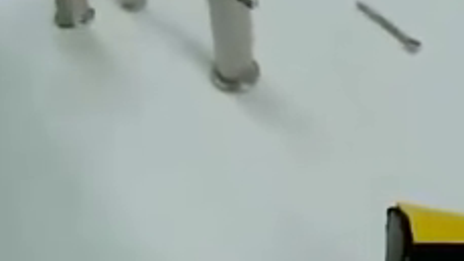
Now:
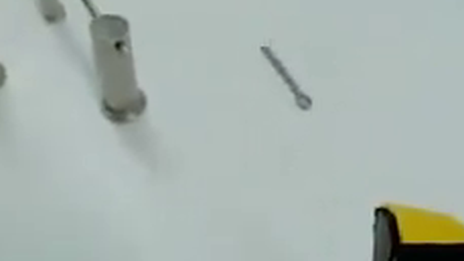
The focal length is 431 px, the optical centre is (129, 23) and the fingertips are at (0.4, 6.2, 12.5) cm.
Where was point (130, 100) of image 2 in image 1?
[243, 69]
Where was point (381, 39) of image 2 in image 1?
out of view
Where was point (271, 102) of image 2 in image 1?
[381, 53]
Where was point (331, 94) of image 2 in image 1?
[434, 37]
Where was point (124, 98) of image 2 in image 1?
[237, 67]
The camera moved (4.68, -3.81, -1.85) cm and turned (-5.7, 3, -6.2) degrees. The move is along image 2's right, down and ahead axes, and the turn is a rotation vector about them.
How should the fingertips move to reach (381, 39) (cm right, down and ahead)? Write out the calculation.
Same point in image 1: out of view, so can't triangulate
Estimated depth ≈ 26.3 cm
Right of the camera ≈ 17.6 cm
Down from the camera ≈ 1.1 cm
Offset = (right, down, depth) − fingertips = (17.6, 1.1, 26.3) − (0.4, 6.2, 12.5) = (17.2, -5.1, 13.8) cm
Between the fingers? no
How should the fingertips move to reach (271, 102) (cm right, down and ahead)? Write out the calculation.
Same point in image 1: (381, 53)
Lens distortion: too large to triangulate
Estimated depth ≈ 24.1 cm
Right of the camera ≈ 8.4 cm
Down from the camera ≈ 4.7 cm
Offset = (right, down, depth) − fingertips = (8.4, 4.7, 24.1) − (0.4, 6.2, 12.5) = (8.0, -1.5, 11.6) cm
Between the fingers? no
